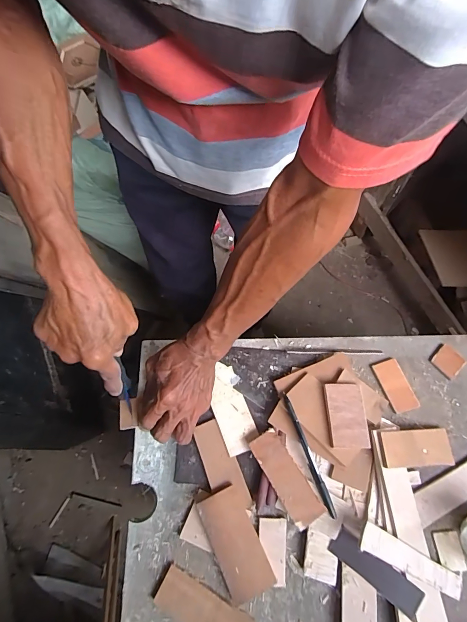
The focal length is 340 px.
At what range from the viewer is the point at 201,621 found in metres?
0.37

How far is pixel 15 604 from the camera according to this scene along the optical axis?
74.5 centimetres

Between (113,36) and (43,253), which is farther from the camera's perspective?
(43,253)

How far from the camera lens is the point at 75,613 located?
0.79 m

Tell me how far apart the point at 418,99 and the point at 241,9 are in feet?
0.35

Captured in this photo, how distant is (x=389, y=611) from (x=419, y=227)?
1084 millimetres

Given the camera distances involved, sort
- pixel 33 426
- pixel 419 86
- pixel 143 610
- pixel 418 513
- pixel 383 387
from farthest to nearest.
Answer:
1. pixel 33 426
2. pixel 383 387
3. pixel 418 513
4. pixel 143 610
5. pixel 419 86

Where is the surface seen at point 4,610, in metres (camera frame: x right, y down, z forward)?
(-0.485, 0.636, 0.724)

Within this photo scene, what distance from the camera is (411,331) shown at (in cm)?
113.7

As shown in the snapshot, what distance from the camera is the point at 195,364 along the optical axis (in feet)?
1.36

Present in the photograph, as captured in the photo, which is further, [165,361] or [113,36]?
[165,361]

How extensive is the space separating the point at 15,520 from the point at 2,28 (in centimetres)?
101.6

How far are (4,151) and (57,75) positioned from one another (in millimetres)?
77

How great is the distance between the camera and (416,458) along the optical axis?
43.6cm

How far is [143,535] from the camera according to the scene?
40.0 centimetres

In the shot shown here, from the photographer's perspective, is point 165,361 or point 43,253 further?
point 165,361

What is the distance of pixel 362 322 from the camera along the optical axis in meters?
1.13

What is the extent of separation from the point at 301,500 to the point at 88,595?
70.6 cm

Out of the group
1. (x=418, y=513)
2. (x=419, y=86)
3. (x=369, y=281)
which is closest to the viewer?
(x=419, y=86)

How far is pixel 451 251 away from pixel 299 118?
988 mm

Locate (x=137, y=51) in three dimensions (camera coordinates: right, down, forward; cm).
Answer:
(-6.7, -18.1, 23.8)

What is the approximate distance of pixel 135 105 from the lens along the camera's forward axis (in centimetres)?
39.6

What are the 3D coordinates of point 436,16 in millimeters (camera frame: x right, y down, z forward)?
(89, -129, 149)
